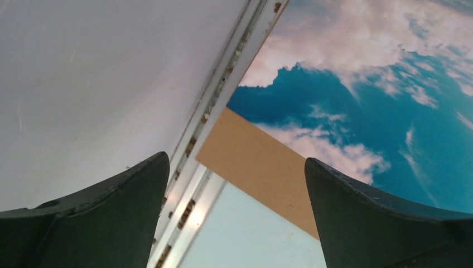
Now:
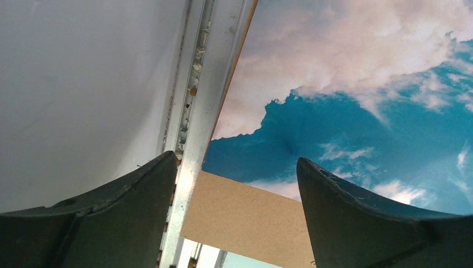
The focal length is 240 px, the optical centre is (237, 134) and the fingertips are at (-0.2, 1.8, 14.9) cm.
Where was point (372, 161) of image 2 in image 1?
[345, 125]
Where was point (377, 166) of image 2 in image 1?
[348, 130]
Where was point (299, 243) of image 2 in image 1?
[282, 185]
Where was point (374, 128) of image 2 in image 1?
[349, 100]
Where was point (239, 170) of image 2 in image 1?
[251, 111]
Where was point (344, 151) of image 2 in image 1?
[326, 113]
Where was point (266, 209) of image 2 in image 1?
[263, 149]
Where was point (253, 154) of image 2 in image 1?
[263, 102]
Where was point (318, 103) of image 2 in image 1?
[312, 74]
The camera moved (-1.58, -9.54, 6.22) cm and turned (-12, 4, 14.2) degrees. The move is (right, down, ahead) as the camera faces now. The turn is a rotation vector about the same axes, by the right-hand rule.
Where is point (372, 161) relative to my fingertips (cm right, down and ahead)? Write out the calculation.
Match in image 1: (345, 125)
Lens distortion: small
Corrected for the turn = (345, 125) rotated by (12, -4, -14.2) degrees = (318, 50)
Disparity in y = 50 − 161 = -111 px
Pixels from centre = 50 − 134 = -84 px
Depth = (focal length × move down − pixels from centre × move ahead) ÷ disparity = (240 × (-9.54) − (-84) × 6.22) ÷ (-111) = (-2289.6 − (-522.48)) ÷ (-111) = -1767.12 ÷ (-111) = 15.9 cm
Right of the camera = (x − centre x) × depth ÷ focal length = (372 − 237) × 15.9 ÷ 240 = 8.9 cm
Down from the camera = (y − centre y) × depth ÷ focal length = (161 − 134) × 15.9 ÷ 240 = 1.8 cm
From the fingertips = (right, down, depth) − fingertips = (8.9, 1.8, 15.9) − (-0.2, 1.8, 14.9) = (9.1, 0.0, 1.0) cm
Between the fingers? no
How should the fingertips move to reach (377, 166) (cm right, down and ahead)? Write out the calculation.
Match in image 1: (348, 130)
Lens distortion: small
Corrected for the turn = (348, 130) rotated by (12, -4, -14.2) degrees = (321, 54)
Disparity in y = 54 − 166 = -112 px
Pixels from centre = 54 − 134 = -80 px
Depth = (focal length × move down − pixels from centre × move ahead) ÷ disparity = (240 × (-9.54) − (-80) × 6.22) ÷ (-112) = (-2289.6 − (-497.6)) ÷ (-112) = -1792 ÷ (-112) = 16.0 cm
Right of the camera = (x − centre x) × depth ÷ focal length = (377 − 237) × 16.0 ÷ 240 = 9.3 cm
Down from the camera = (y − centre y) × depth ÷ focal length = (166 − 134) × 16.0 ÷ 240 = 2.1 cm
From the fingertips = (right, down, depth) − fingertips = (9.3, 2.1, 16.0) − (-0.2, 1.8, 14.9) = (9.5, 0.3, 1.1) cm
Between the fingers? no
